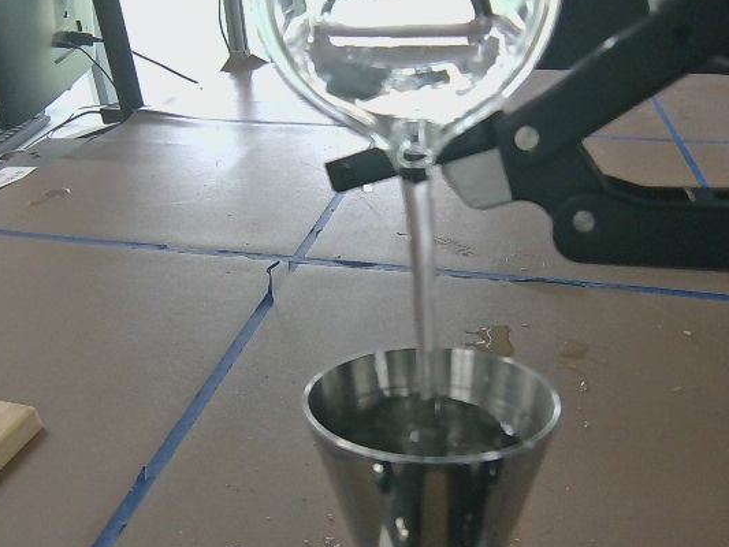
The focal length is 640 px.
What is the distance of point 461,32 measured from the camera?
11.3cm

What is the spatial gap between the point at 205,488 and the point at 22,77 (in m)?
0.743

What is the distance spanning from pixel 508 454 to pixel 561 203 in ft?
0.214

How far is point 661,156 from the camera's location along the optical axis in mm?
787

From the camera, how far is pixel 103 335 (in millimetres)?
493

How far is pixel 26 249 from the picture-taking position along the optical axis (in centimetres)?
62.3

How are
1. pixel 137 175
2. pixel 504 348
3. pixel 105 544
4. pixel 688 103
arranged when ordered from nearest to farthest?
pixel 105 544, pixel 504 348, pixel 137 175, pixel 688 103

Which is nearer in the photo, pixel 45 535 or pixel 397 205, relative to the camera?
pixel 45 535

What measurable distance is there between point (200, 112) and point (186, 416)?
710mm

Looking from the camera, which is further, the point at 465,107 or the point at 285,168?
the point at 285,168

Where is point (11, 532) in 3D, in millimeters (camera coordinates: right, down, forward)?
(-186, 137, 336)

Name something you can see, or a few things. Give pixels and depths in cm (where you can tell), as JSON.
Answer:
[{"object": "clear glass beaker", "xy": [405, 29]}, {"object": "steel cone-shaped jigger", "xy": [432, 458], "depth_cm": 15.0}]

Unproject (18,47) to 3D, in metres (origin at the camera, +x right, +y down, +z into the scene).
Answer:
(-0.460, -0.301, 0.857)

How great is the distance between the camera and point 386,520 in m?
0.165

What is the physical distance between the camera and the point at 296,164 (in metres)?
0.803

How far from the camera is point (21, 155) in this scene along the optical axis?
0.974m

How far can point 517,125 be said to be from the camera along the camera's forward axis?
131 mm

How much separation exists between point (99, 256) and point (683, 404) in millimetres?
507
